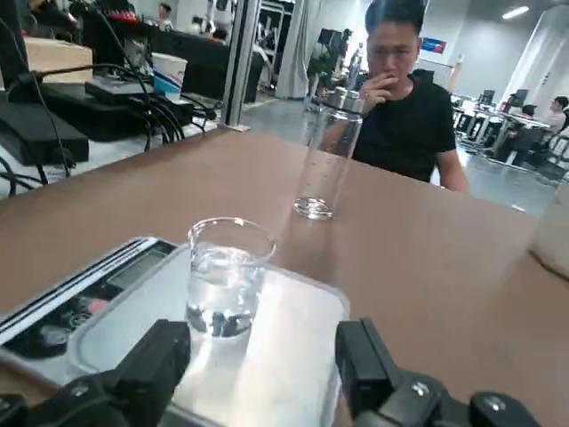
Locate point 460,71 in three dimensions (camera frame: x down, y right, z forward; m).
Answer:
(-2.538, 3.027, 5.943)

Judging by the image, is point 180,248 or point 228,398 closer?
point 228,398

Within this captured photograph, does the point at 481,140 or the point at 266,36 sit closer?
the point at 266,36

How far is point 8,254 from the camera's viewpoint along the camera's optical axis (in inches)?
11.07

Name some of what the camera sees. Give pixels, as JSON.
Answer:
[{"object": "clear bottle", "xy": [327, 151]}]

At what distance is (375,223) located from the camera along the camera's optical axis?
0.515m

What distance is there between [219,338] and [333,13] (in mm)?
6540

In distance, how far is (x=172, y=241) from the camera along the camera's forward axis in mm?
352

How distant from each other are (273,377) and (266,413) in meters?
0.023

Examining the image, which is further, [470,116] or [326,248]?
[470,116]

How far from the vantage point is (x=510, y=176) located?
5672 mm

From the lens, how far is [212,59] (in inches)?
180.01

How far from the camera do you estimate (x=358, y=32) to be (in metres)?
5.683

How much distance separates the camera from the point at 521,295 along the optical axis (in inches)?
16.54

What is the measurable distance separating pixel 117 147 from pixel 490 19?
22.479 feet

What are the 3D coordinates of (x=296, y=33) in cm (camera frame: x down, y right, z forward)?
(-316.7, 15.9, 589.0)

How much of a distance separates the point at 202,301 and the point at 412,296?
24.4cm

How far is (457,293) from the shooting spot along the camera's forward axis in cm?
39.1
